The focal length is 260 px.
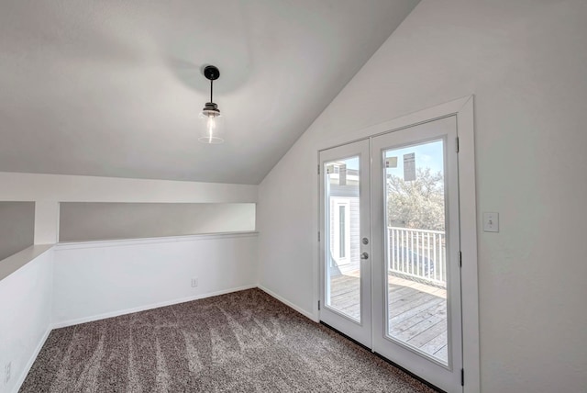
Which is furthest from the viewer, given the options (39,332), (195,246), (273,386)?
(195,246)

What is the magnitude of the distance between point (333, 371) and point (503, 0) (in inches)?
114

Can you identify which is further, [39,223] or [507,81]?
[39,223]

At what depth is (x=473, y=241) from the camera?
1732mm

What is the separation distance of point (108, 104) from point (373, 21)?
2.40 metres

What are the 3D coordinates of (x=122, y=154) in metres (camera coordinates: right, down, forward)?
(-1.91, -0.47, 2.89)

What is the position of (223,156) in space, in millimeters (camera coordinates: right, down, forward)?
(-920, -523, 3389)

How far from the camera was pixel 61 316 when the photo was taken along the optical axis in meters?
2.90

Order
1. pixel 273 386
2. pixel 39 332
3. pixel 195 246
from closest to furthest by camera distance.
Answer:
pixel 273 386 → pixel 39 332 → pixel 195 246

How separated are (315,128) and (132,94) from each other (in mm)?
1891

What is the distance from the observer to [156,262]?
11.5ft

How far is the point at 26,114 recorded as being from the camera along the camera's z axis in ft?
7.20

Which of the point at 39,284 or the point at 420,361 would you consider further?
the point at 39,284

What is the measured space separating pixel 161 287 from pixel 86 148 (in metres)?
1.96

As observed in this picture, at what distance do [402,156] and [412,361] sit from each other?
1673 millimetres

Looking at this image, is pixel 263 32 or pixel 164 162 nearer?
pixel 263 32

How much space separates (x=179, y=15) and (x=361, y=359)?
3.09 meters

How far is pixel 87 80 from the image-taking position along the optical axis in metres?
2.08

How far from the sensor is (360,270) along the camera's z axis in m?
2.54

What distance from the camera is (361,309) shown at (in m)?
2.50

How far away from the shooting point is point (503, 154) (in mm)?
1616

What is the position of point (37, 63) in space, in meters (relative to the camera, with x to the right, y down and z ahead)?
(-1.87, -0.96, 1.88)

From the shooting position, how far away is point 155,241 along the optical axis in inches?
137
